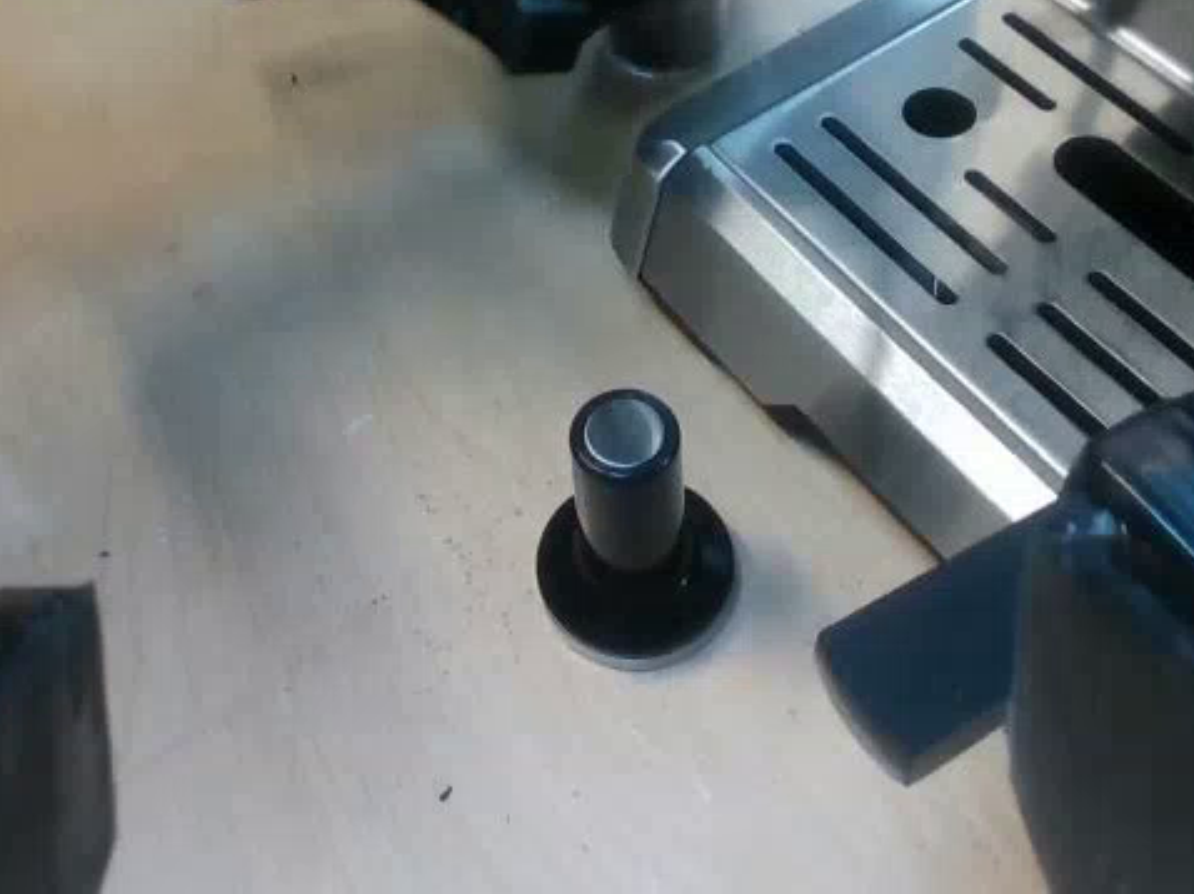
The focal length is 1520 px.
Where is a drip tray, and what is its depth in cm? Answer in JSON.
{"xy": [952, 230], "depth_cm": 37.9}
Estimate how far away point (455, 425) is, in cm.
42.5
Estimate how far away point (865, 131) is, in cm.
40.1
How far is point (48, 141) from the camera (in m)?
0.511
